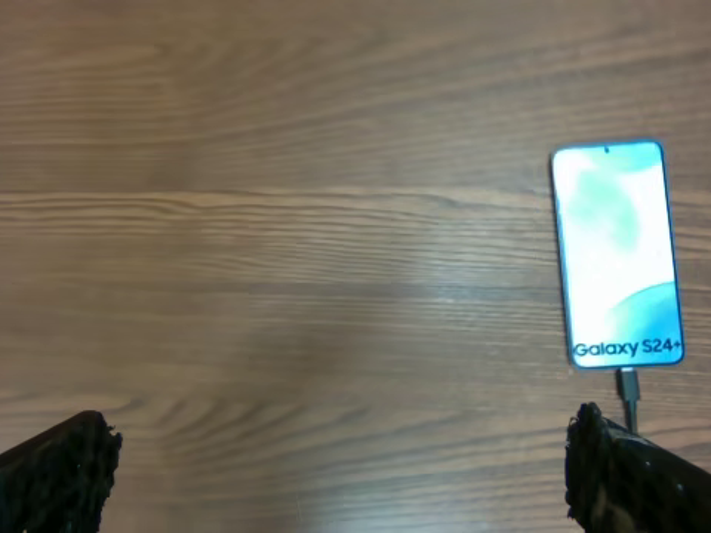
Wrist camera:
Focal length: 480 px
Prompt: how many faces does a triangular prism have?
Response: five faces

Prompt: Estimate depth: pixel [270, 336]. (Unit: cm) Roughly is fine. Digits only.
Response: 37

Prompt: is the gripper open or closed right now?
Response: it's open

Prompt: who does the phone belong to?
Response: i can't tell who owns the phone from the photo.

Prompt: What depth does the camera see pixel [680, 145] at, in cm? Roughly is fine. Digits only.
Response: 35

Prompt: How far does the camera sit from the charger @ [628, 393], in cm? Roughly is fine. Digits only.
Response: 34

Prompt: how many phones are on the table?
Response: there's one phone on the table.

